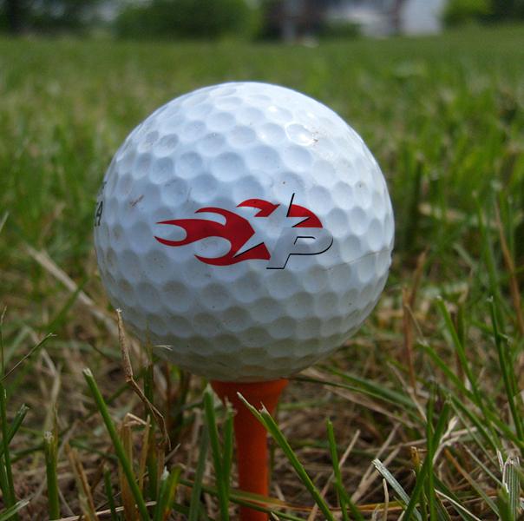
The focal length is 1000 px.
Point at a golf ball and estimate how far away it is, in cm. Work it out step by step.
Position in the image: (243, 231)
Edges: (118, 150), (368, 312)
Apparent size = √((368 - 118)² + (312 - 150)²) = 298 px
Real size ≈ 4.3 cm
Depth = focal length · real size / apparent size = 1000 · 4.3 / 298 = 14.4 cm
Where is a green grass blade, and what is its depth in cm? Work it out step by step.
Position in the image: (216, 455)
Edges: (207, 389), (226, 519)
Apparent size = √((226 - 207)² + (519 - 389)²) = 131 px
Real size ≈ 1.7 cm
Depth = focal length · real size / apparent size = 1000 · 1.7 / 131 = 13.0 cm
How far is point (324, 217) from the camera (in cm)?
14.4
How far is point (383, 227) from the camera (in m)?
0.16
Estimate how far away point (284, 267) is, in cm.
14.0
